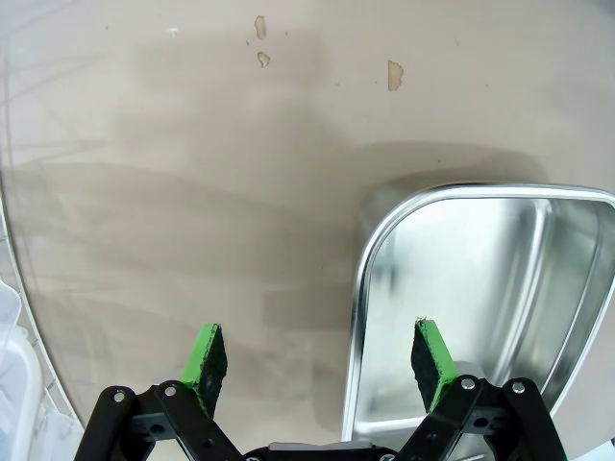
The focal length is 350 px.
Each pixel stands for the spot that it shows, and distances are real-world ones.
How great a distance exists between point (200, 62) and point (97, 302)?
0.14 meters

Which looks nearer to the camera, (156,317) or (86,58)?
(86,58)

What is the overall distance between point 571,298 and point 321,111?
0.15 meters

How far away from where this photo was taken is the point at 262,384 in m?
0.19

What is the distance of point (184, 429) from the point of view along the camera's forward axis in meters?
0.08

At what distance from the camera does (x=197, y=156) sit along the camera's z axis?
0.467ft

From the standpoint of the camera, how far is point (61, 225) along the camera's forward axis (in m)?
0.15

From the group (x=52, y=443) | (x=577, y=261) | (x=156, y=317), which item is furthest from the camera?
(x=156, y=317)

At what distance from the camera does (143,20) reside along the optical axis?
120 millimetres

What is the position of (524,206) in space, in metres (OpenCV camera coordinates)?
(0.111, -0.012, 0.155)

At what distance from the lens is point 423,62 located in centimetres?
13.1

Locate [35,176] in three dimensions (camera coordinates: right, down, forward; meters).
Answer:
(-0.142, -0.029, 0.140)

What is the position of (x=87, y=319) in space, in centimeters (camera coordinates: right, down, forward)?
(-12.7, 5.1, 17.0)

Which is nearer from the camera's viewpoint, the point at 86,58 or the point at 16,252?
the point at 86,58

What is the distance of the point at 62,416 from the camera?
0.12 m

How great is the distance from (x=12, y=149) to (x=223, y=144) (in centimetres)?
12.3

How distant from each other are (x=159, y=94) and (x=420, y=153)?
11.6 centimetres

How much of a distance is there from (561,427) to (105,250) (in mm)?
410

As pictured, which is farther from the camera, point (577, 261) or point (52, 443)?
point (577, 261)

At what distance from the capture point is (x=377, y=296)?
168mm

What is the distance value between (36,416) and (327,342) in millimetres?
155

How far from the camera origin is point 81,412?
0.20 metres

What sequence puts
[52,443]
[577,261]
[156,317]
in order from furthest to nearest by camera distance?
[156,317] → [577,261] → [52,443]
